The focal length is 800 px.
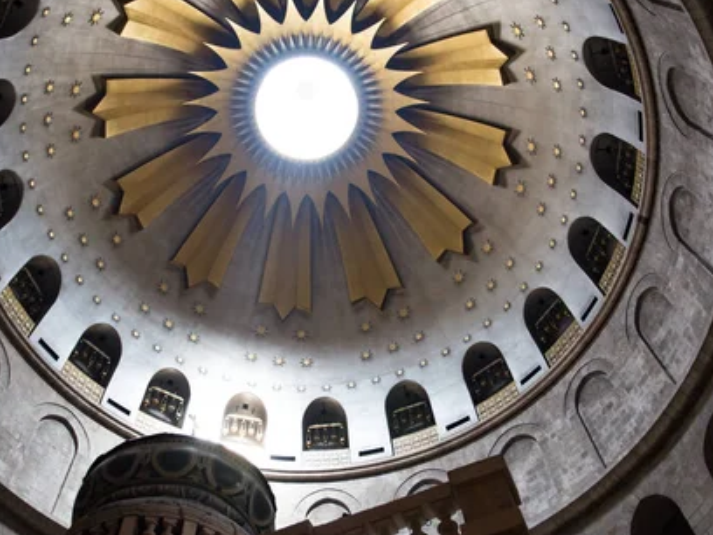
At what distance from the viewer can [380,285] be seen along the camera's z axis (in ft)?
76.8

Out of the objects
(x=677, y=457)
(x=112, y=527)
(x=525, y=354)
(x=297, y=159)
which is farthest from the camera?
(x=297, y=159)

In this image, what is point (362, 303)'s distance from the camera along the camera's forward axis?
2342cm

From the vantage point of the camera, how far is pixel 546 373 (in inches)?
742

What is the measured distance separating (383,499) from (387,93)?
36.7ft

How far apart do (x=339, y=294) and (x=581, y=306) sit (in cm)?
755

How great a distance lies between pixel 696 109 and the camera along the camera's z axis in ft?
46.5

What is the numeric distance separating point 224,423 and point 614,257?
1055cm

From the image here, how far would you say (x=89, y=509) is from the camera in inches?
408

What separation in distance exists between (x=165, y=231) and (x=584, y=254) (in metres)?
11.4

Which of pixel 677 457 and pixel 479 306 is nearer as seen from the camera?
pixel 677 457

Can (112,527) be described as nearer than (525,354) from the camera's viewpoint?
Yes

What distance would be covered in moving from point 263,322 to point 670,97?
506 inches

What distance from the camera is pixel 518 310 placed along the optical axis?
2080cm

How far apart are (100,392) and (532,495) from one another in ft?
33.8

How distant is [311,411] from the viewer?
21.9 m

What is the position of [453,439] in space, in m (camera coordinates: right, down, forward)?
(2.36, 4.20, 19.49)

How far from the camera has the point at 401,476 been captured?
63.7ft

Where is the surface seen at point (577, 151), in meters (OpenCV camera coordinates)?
(5.38, -2.83, 19.45)

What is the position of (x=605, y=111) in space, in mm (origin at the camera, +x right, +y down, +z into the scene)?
(5619, -3531, 18038)

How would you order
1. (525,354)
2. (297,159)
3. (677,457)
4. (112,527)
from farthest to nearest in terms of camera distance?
(297,159), (525,354), (677,457), (112,527)

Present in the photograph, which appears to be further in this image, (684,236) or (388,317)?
(388,317)

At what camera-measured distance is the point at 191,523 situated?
9826 millimetres
